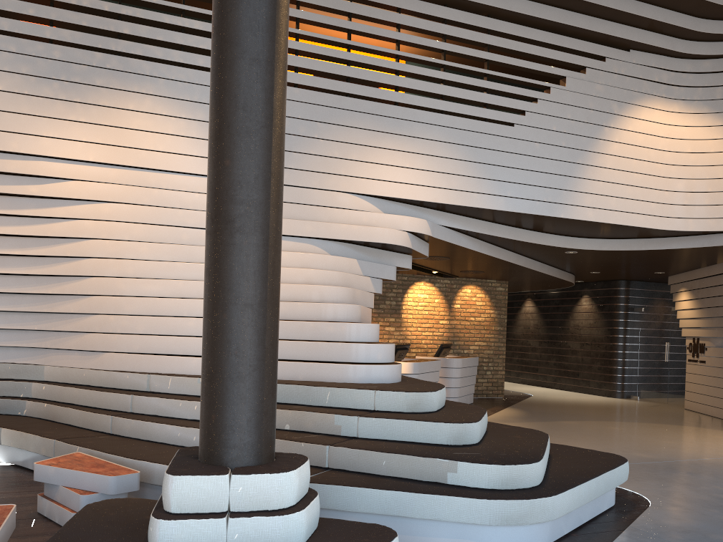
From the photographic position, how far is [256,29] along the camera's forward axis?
3101 mm

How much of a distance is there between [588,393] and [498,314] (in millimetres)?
3433

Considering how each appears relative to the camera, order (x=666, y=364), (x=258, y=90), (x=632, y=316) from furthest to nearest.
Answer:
(x=632, y=316)
(x=666, y=364)
(x=258, y=90)

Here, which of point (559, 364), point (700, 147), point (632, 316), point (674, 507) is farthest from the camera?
point (559, 364)

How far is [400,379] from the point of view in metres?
5.70

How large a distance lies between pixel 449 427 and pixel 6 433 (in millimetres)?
4048

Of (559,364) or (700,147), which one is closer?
(700,147)

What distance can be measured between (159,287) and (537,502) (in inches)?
157

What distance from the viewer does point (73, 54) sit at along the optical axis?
6126mm

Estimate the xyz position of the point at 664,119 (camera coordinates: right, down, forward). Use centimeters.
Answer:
(413, -205, 892)

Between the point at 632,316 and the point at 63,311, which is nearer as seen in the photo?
the point at 63,311

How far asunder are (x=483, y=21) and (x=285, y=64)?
5.42 m

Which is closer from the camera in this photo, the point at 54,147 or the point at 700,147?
the point at 54,147

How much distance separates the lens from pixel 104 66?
6226 mm

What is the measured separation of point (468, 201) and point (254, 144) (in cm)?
494

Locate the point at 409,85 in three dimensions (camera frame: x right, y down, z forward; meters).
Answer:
(0.55, -2.10, 7.46)

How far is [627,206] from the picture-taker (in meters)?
8.59

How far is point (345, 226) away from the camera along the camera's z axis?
6.94 meters

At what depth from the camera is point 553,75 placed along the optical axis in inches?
329

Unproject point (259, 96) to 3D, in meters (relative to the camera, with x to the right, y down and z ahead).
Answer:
(-0.48, -0.82, 3.08)

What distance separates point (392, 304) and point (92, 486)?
902 cm

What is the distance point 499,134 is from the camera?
7881 millimetres

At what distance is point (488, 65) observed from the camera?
7949 mm
